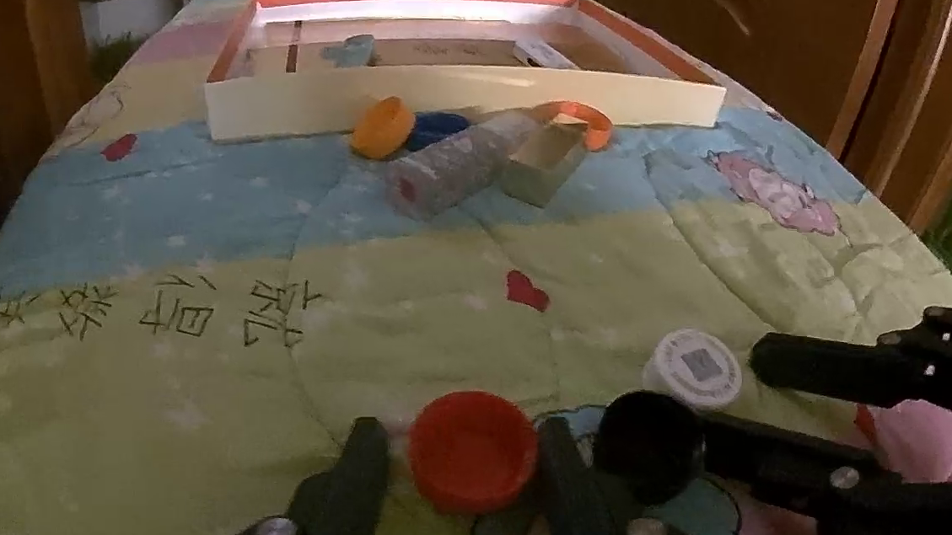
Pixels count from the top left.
With only the camera's flash lighting them and equally reflective surfaces, which should I tell someone will look dimmer, the orange lid @ (597, 123) or the black cap @ (652, 447)?
A) the orange lid
B) the black cap
Answer: A)
Advising a photographer using on-camera flash on two matching objects: which risks being underexposed, the patterned cylinder @ (449, 173) or the black cap @ (652, 447)?
A) the black cap
B) the patterned cylinder
Answer: B)
Would a leftward swipe starting at the orange cap @ (382, 125), as seen by the camera, head toward the orange lid @ (597, 123)?
A) no
B) yes
Answer: A)
To make the red cap @ (470, 452)'s bounding box enclose the black cap @ (652, 447) as well, do you extend it on the right or left side?
A) left
B) right
Answer: B)
